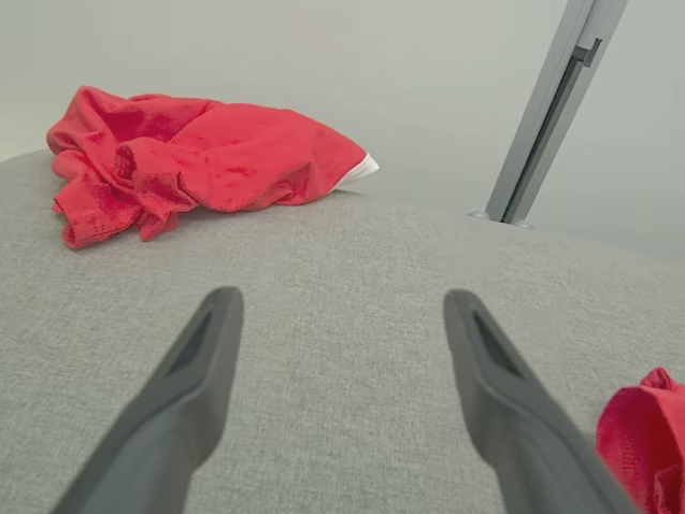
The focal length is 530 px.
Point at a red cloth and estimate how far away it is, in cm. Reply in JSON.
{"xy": [161, 156], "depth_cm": 33.9}
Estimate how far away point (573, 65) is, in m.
0.686
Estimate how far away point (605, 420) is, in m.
0.243
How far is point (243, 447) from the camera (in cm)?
22.7
